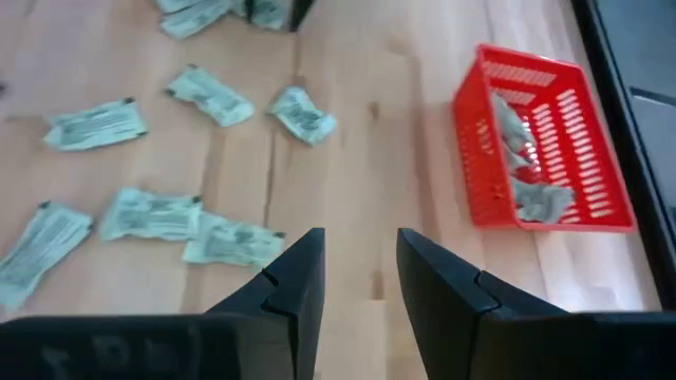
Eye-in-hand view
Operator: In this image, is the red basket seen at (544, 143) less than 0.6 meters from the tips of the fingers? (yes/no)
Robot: yes
